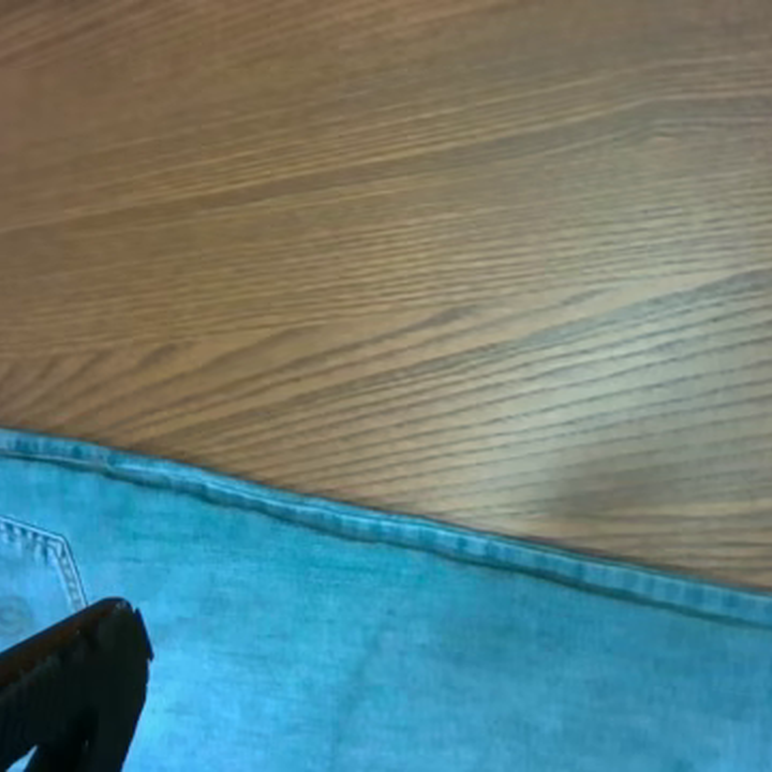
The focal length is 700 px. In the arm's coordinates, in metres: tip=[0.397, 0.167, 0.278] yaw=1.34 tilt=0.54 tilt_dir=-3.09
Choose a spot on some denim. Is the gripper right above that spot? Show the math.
Denim: pixel (382, 642)
Going straight down, the gripper lands at: (559, 494)
Gap right in the image: about -0.097 m
Gap up in the image: about -0.084 m
Image right, in the arm's axes = (cos(yaw), sin(yaw)) = (cos(1.34), sin(1.34)) = (0.229, 0.973)
Image up, in the arm's axes = (-sin(yaw), cos(yaw)) = (-0.973, 0.229)
Move = gap right * image right + gap up * image up = -0.097 * (0.229, 0.973) + (-0.084) * (-0.973, 0.229) = (0.060, -0.114) m
Goal = tip + move = (0.397, 0.167) + (0.060, -0.114) = (0.457, 0.053) m
Distance to move = sqrt(0.060^2 + (-0.114)^2) = 0.129 m
Lined up (within 0.02 m)? 0.129 >= 0.02, so no
